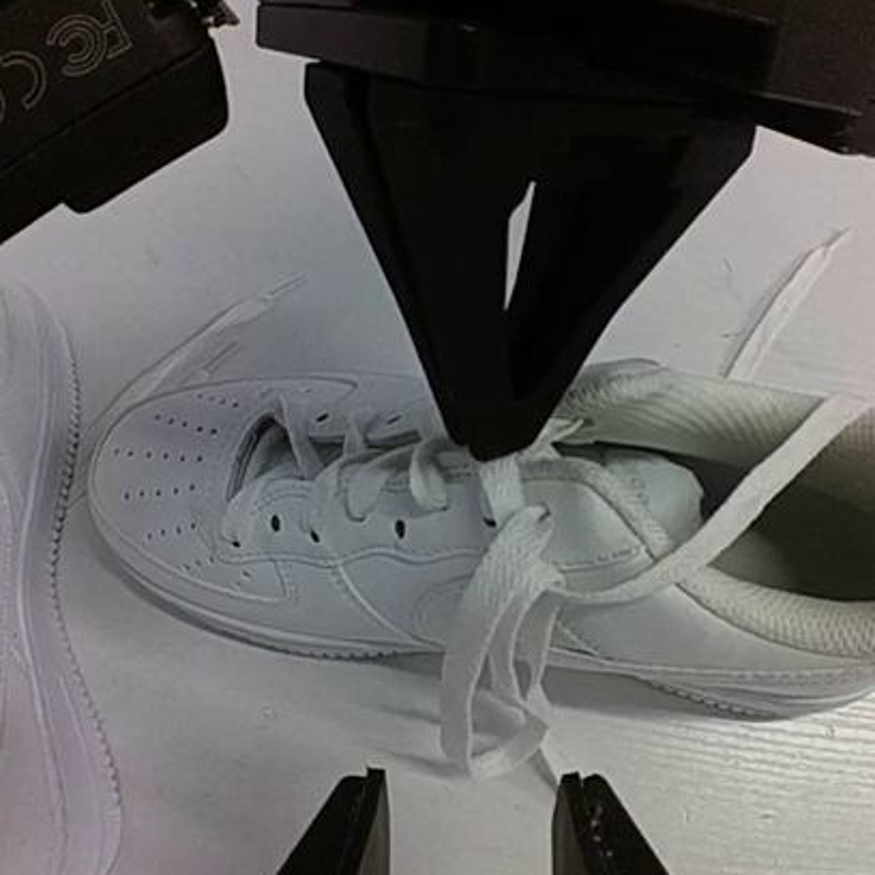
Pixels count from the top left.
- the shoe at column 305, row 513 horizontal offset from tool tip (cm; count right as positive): -4.4
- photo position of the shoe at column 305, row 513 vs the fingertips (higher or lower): higher
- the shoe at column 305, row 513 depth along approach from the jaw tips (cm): 9.0
